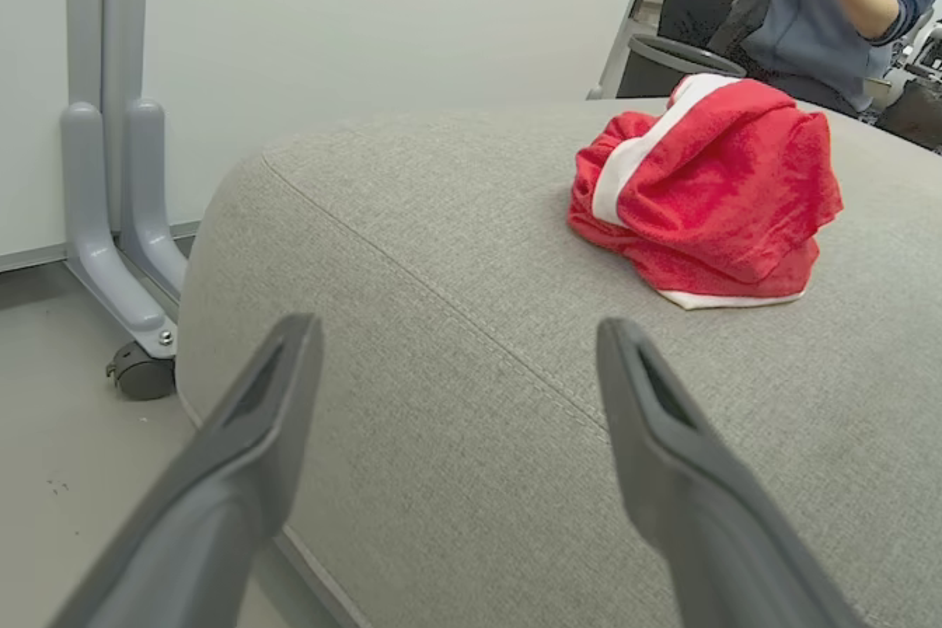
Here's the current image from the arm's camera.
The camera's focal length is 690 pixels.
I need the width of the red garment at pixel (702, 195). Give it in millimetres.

About 132 mm, judging by the image.

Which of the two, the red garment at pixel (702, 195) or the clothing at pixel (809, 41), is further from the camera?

Probably the clothing.

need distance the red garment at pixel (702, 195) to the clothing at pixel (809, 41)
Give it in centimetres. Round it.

About 153 cm.

